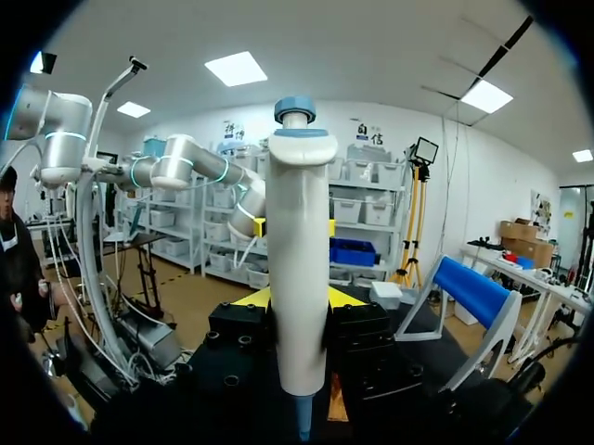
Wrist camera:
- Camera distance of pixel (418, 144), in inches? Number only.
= 57
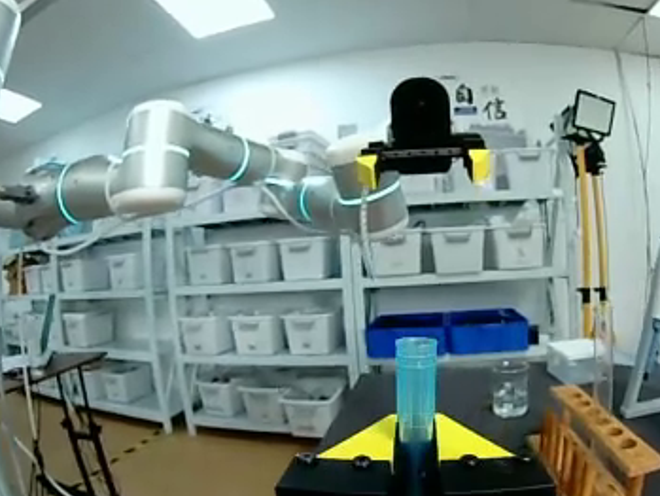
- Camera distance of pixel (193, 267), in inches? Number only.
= 97
